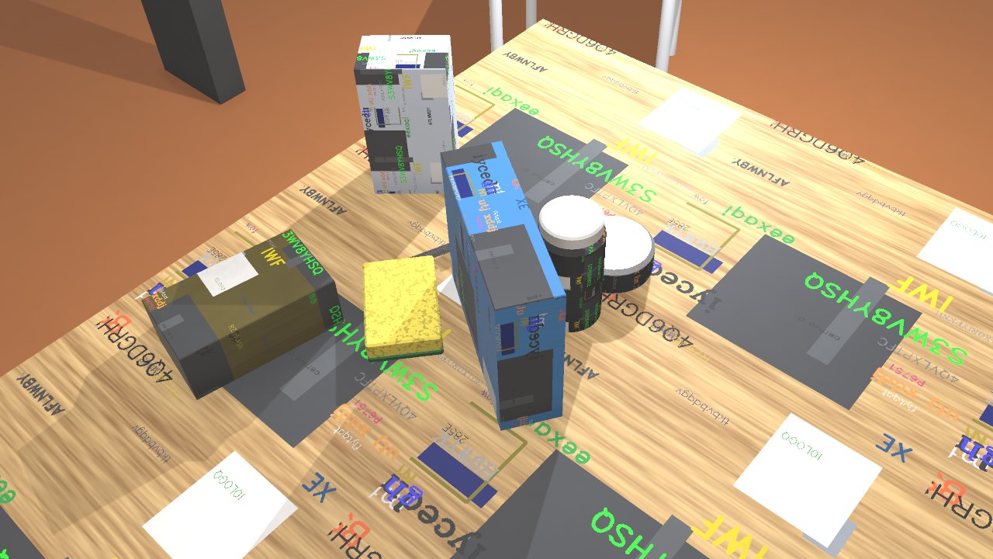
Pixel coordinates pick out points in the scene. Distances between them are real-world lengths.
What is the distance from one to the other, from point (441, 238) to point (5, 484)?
47.0 cm

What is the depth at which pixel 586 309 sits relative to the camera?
0.875m

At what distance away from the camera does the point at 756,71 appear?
2.420m

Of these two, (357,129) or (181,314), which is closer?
(181,314)

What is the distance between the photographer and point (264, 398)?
86.0cm

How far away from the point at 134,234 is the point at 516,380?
154.8 cm

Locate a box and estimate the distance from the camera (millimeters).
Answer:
[406,109], 962 millimeters

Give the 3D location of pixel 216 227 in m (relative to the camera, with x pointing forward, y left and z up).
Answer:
(2.082, 0.629, 0.117)

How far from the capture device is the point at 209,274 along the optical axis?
0.887m

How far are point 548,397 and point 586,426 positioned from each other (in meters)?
0.049

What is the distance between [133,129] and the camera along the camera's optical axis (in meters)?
2.338

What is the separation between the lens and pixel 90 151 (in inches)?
89.84

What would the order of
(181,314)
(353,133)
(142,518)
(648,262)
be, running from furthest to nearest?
(353,133) → (648,262) → (181,314) → (142,518)

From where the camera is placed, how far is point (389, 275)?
0.927 meters

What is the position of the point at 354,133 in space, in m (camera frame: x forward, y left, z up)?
(2.296, 0.352, 0.360)

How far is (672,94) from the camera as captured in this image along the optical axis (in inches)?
45.65

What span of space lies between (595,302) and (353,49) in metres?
1.863

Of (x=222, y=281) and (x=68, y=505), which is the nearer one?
(x=68, y=505)
